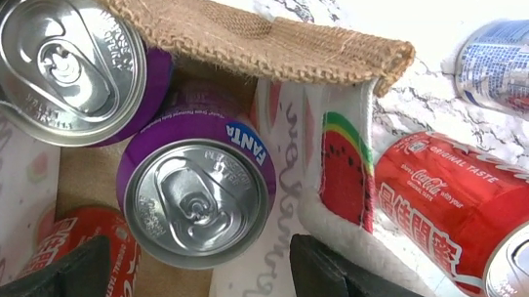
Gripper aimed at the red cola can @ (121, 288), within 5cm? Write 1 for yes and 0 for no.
0
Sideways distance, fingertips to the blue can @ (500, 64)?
16.1cm to the right
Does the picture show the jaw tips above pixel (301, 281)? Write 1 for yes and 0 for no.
1
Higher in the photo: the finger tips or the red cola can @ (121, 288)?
the finger tips
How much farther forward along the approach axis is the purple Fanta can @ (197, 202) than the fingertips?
0.7cm
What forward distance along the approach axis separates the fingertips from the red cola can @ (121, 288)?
1.2cm
